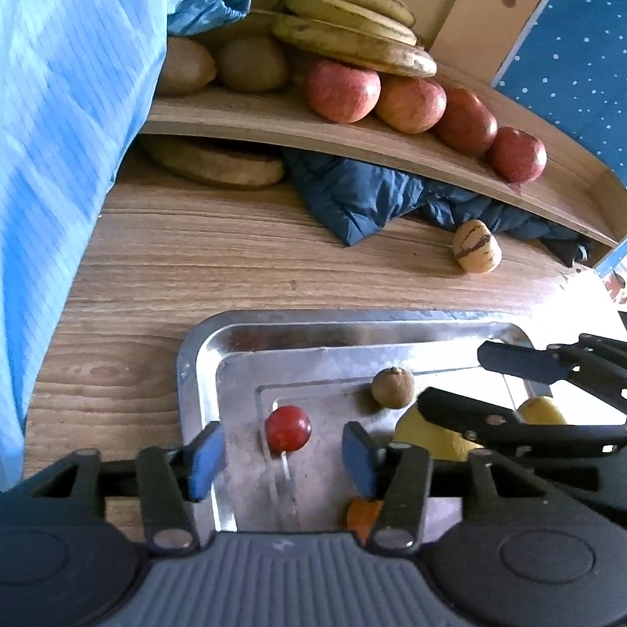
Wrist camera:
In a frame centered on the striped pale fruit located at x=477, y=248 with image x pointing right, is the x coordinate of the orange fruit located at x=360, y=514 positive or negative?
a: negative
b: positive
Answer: a: negative
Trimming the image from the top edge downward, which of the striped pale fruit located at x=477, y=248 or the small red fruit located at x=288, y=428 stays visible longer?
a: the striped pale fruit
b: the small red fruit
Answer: b: the small red fruit
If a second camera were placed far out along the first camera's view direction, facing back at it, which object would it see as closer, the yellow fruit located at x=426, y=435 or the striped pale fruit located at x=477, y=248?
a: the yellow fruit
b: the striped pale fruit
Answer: b: the striped pale fruit
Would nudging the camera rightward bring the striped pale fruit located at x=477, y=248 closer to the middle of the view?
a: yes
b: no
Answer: a: yes
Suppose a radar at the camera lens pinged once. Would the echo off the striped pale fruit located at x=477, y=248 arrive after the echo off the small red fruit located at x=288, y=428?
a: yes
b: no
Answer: a: yes
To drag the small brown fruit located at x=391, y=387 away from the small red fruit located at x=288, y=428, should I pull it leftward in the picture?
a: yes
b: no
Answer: b: no
